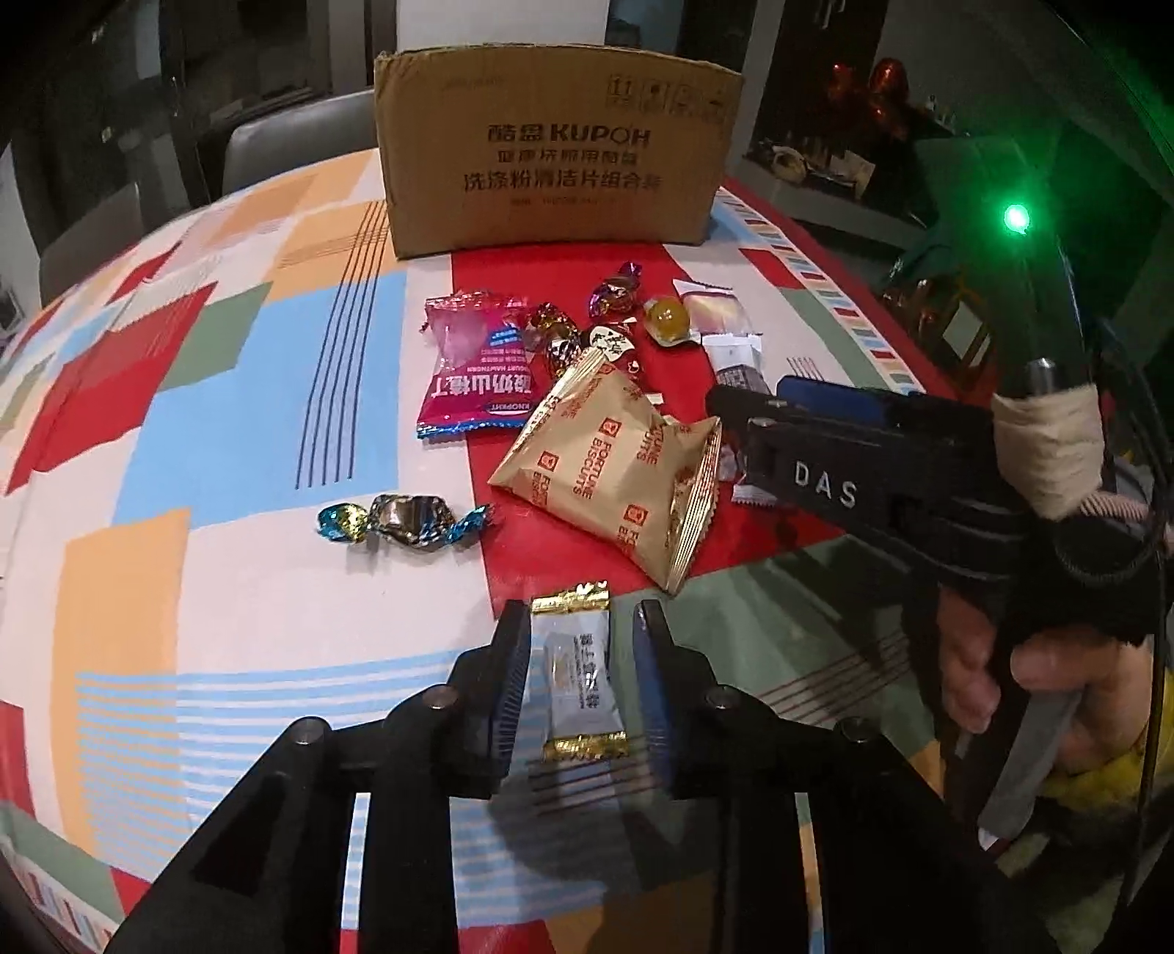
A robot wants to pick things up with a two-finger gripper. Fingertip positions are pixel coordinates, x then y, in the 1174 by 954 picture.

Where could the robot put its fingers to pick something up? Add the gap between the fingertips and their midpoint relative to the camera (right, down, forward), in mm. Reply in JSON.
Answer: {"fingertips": [[519, 420], [724, 512]], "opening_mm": 90, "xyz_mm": [15, -14, 175]}

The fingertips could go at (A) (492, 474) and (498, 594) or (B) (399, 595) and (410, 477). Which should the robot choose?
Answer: B

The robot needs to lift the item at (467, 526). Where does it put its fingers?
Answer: [[408, 581], [412, 487]]

